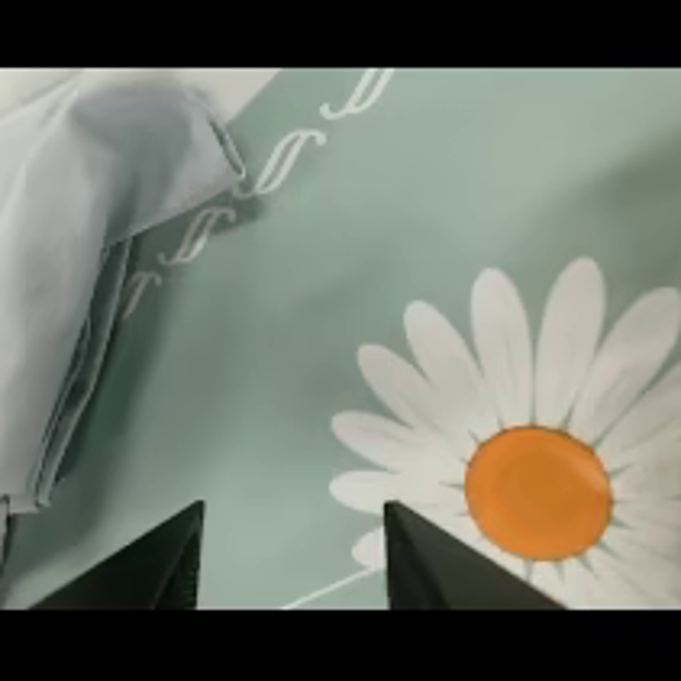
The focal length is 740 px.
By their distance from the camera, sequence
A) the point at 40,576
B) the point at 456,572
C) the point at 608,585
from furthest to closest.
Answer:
the point at 40,576, the point at 608,585, the point at 456,572

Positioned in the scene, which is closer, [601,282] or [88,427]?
[601,282]

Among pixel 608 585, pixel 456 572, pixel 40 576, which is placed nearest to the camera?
pixel 456 572

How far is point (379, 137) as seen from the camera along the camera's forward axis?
21.0 centimetres

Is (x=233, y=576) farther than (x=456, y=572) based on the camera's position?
Yes

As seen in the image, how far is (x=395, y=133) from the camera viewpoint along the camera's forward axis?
0.208 metres

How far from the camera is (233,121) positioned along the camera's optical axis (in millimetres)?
226

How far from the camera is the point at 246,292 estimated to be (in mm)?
236

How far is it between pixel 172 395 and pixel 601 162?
6.06 inches

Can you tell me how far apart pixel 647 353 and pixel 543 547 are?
6.1 cm

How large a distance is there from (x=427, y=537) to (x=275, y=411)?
0.282 feet

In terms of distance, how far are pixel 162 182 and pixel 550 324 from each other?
129 millimetres

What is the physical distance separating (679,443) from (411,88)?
0.116m

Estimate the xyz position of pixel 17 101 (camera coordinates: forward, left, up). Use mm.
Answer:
(256, 112, 83)

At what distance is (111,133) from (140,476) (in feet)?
0.401

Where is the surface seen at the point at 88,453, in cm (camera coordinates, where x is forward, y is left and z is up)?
(27.9, 9.7, -4.4)

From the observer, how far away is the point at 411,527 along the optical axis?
17.4cm

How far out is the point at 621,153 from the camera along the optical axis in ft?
0.613

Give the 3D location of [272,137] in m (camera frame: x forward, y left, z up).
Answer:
(0.222, 0.020, 0.060)

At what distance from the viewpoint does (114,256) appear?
0.254m

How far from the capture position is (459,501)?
8.67 inches

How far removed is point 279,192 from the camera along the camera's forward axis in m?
0.225
